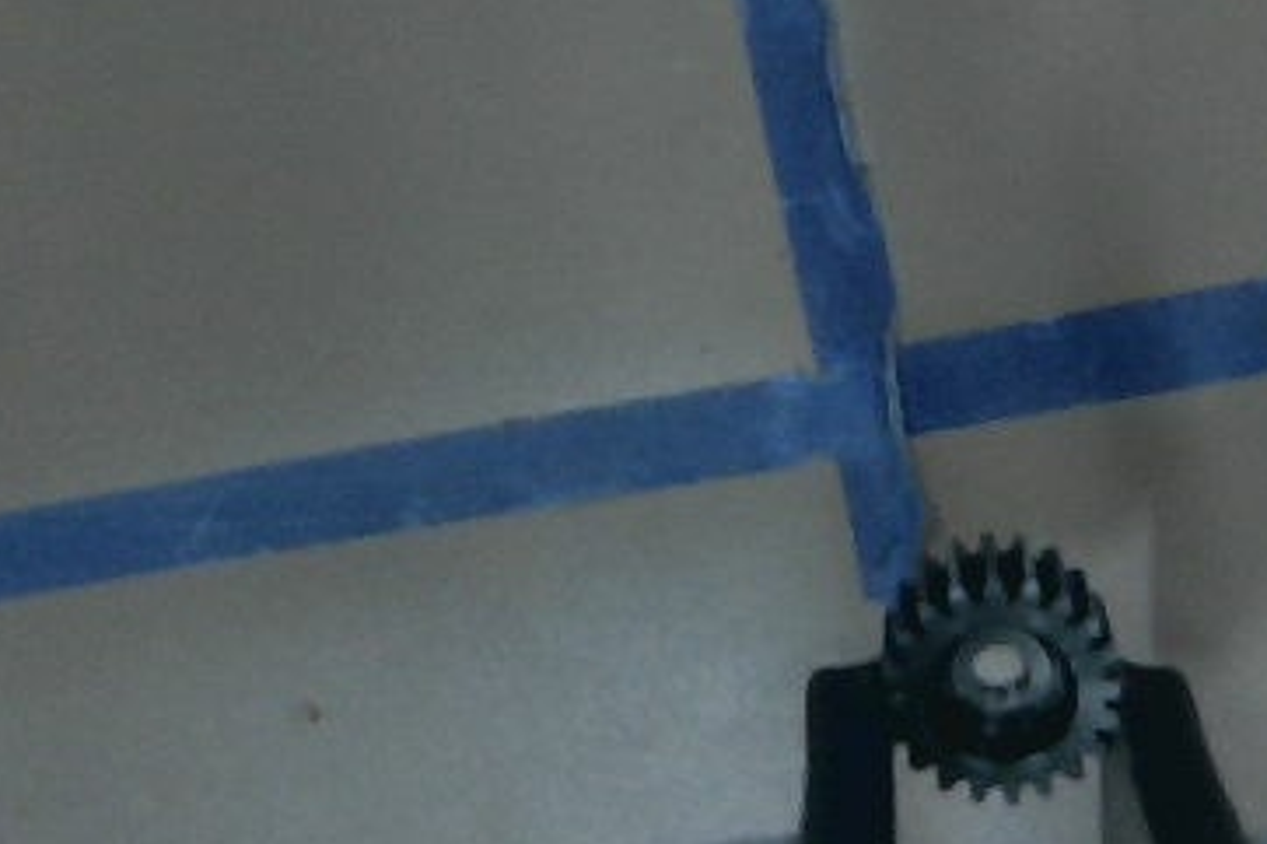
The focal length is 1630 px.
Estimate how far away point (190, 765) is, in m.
0.188
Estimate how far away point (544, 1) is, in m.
0.170
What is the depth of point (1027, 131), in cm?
16.7
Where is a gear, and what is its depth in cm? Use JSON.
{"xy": [1002, 677], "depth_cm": 15.4}
